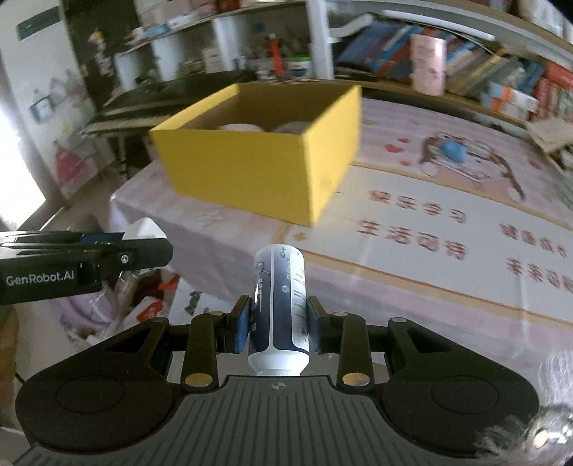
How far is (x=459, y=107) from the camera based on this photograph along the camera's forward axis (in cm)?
55.6

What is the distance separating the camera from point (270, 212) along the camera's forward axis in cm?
32.3

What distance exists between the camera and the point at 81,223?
1197 mm

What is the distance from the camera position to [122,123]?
2.704ft

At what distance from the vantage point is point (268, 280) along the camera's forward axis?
12.8cm

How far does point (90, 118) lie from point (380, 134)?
2554 mm

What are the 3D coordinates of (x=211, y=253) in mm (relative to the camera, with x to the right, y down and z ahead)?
(-87, 20, 349)

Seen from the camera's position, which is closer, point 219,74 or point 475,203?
point 475,203

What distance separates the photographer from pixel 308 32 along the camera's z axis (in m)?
0.74

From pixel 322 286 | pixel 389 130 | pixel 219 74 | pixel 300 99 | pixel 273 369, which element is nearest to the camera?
pixel 273 369

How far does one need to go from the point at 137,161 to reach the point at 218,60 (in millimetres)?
1026

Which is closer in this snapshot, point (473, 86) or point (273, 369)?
point (273, 369)

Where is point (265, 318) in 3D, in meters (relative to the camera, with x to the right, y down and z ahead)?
(-0.005, 0.035, 0.112)

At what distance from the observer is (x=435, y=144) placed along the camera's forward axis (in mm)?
418

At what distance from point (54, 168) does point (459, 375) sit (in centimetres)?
274.5

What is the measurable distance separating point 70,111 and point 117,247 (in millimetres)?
2589

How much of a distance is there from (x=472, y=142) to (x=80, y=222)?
66.66 inches

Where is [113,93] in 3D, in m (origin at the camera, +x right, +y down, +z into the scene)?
(-1.263, -1.126, 1.570)

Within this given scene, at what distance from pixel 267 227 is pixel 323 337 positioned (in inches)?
9.32

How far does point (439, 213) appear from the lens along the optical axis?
0.30 m

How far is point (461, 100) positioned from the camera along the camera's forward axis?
0.51 metres

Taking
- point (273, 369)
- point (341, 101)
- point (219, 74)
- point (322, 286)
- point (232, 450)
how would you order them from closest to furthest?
point (232, 450) → point (273, 369) → point (322, 286) → point (341, 101) → point (219, 74)
